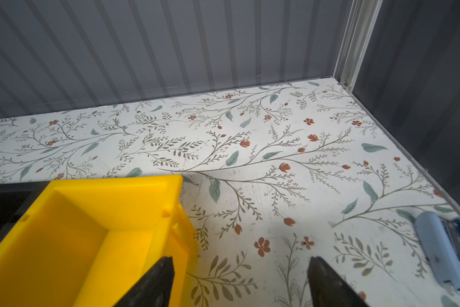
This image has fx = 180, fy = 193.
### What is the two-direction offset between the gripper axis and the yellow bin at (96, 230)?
0.158 m to the left and 0.060 m down

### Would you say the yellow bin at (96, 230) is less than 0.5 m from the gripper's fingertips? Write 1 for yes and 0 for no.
1

